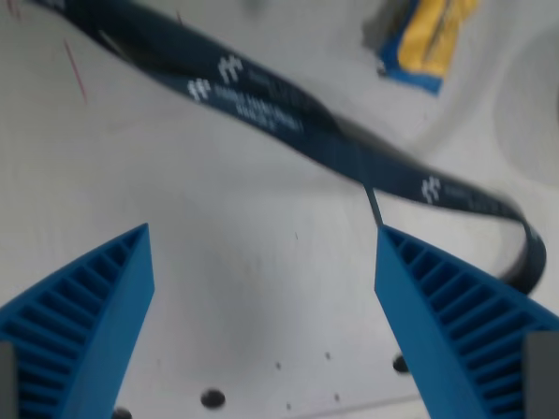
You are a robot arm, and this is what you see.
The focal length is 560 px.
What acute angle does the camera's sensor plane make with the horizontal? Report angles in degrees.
approximately 21°
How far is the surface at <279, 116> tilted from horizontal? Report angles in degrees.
approximately 14°
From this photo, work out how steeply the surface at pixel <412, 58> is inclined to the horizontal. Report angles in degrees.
approximately 1°
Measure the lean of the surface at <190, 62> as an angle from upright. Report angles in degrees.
approximately 74°
